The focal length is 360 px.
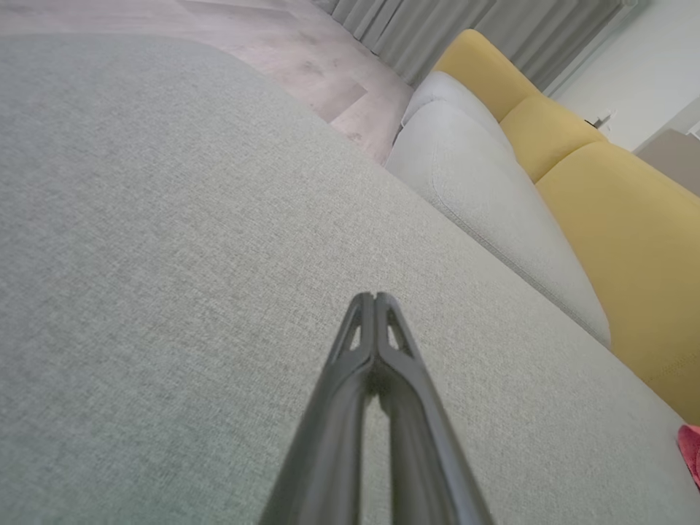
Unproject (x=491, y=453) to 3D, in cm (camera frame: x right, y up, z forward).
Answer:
(8.6, -11.6, 20.4)

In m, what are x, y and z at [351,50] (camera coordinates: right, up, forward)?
(0.017, 1.609, 2.740)

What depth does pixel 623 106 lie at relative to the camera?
6.174 feet

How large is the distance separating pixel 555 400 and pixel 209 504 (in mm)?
270

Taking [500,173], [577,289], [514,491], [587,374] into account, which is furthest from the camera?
[500,173]

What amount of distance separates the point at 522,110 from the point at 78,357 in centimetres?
271.7

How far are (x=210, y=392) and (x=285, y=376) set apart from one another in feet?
0.111

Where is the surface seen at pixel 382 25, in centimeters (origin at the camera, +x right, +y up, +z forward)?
(29.0, 210.4, 318.6)

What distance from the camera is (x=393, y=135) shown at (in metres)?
1.919

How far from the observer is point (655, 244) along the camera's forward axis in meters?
0.823

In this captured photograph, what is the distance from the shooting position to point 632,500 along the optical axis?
0.250 meters

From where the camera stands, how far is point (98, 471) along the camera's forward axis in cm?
11.3

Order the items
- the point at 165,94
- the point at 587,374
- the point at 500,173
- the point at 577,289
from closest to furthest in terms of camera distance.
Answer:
the point at 165,94, the point at 587,374, the point at 577,289, the point at 500,173

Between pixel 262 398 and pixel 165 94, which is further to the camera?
pixel 165 94

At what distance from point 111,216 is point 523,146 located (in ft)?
6.855

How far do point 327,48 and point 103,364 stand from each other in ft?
8.476

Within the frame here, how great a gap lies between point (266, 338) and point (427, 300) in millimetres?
135

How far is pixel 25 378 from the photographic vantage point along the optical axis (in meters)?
0.118

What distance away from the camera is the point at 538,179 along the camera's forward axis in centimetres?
160.0

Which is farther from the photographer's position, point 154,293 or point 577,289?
point 577,289

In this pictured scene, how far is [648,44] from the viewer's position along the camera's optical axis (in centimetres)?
203.9

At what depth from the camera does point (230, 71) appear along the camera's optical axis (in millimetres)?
370

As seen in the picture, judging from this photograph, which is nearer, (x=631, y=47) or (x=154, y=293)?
(x=154, y=293)
